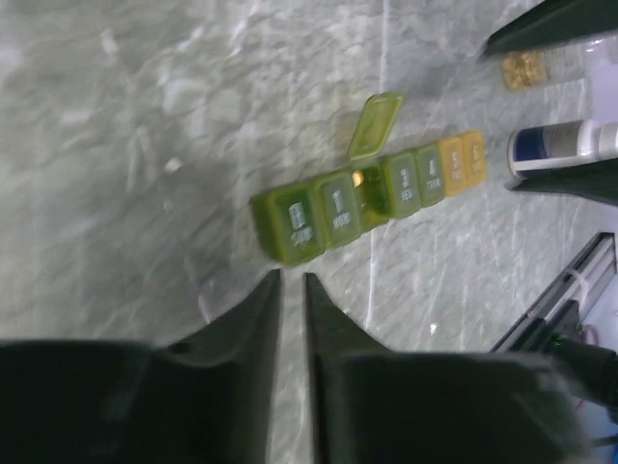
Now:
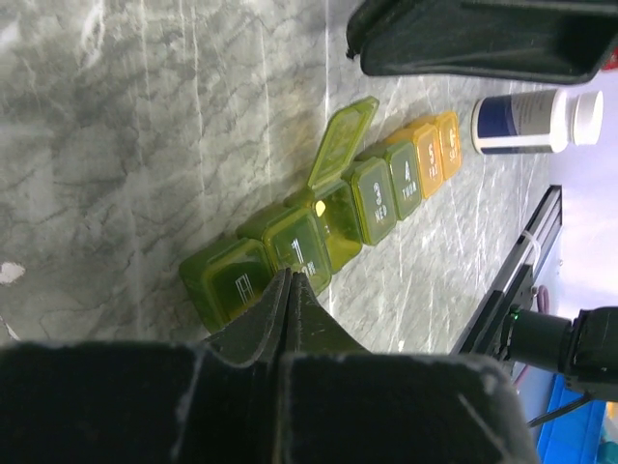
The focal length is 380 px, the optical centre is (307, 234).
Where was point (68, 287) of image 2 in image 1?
[199, 185]
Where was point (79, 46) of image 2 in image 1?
[229, 43]
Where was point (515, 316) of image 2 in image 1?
[556, 343]
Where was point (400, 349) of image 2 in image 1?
[431, 331]
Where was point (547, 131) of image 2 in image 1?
[575, 154]
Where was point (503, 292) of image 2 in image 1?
[545, 320]
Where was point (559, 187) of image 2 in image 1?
[611, 235]
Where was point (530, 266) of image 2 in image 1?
[576, 301]
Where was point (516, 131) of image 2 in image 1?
[546, 155]
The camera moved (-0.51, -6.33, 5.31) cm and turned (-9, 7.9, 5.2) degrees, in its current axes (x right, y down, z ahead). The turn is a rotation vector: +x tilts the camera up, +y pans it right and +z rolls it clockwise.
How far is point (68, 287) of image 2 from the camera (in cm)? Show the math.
Same point in image 1: (199, 185)
Lens distortion: small
Without the rotation = (199, 185) rotated by (9, -7.9, -5.2) degrees = (128, 132)
Parallax in y = 132 - 287 = -155 px
Pixels from centre = 132 - 234 = -102 px
Depth = (focal length * move down - pixels from centre * move ahead) / parallax = (380 * (-6.33) - (-102) * 5.31) / (-155) = (-2405.4 - (-541.62)) / (-155) = -1863.78 / (-155) = 12.0 cm
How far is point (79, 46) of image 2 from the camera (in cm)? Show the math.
Same point in image 1: (229, 43)
Lens distortion: small
Without the rotation = (229, 43) rotated by (9, -7.9, -5.2) degrees = (138, -38)
Parallax in y = -38 - 46 = -84 px
Pixels from centre = -38 - 234 = -272 px
Depth = (focal length * move down - pixels from centre * move ahead) / parallax = (380 * (-6.33) - (-272) * 5.31) / (-84) = (-2405.4 - (-1444.32)) / (-84) = -961.08 / (-84) = 11.4 cm
